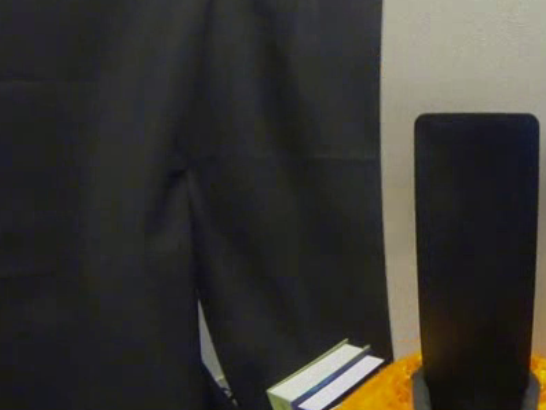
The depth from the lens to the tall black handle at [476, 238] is 0.102 m.
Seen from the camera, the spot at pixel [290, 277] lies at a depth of 0.845 m.
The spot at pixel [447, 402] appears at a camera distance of 0.113 m.
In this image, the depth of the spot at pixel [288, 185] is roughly 0.824 m.
